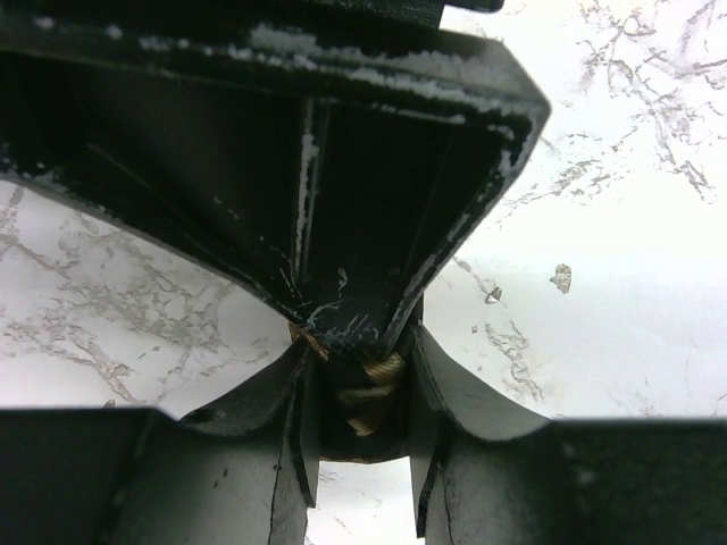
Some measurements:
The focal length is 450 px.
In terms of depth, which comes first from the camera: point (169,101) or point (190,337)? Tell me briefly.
Looks like point (169,101).
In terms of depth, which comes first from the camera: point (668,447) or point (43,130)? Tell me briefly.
Looks like point (668,447).
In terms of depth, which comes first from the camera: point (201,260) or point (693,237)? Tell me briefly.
Looks like point (201,260).
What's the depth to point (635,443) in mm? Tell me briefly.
Around 32 millimeters.
